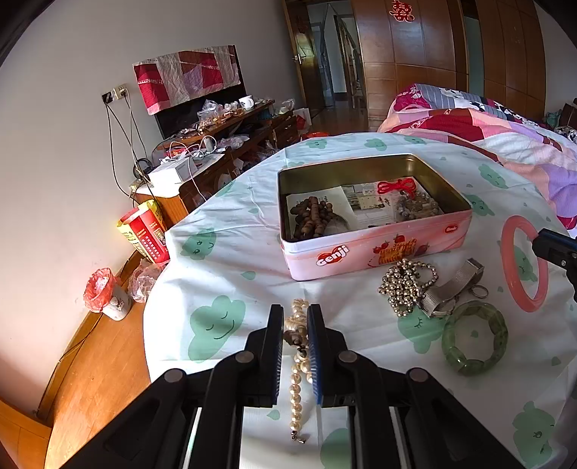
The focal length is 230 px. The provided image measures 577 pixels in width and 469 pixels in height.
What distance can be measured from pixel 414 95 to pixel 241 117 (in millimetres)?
1058

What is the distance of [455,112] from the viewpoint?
2.110 feet

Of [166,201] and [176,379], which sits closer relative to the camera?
[176,379]

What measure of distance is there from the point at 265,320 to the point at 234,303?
0.111 ft

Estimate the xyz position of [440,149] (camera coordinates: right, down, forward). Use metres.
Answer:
(0.304, -0.178, 0.377)

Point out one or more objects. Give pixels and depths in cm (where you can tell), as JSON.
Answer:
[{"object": "pearl necklace", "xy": [294, 386]}, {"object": "tin", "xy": [370, 251], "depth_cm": 19.9}]

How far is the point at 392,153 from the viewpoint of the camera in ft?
1.27

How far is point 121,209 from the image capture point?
113.5 centimetres

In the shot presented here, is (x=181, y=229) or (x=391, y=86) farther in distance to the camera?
(x=391, y=86)

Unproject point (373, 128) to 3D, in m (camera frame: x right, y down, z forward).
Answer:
(1.052, -1.340, 2.573)

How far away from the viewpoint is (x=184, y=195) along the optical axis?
1.04 metres

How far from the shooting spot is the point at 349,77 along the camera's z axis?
380.2 centimetres

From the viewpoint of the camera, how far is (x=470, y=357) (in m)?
0.12

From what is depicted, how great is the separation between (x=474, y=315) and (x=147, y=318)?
0.33 meters

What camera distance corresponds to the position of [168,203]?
1.11m

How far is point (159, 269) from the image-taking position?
1.09m

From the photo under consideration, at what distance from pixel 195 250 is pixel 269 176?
188mm

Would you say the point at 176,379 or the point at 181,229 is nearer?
the point at 176,379
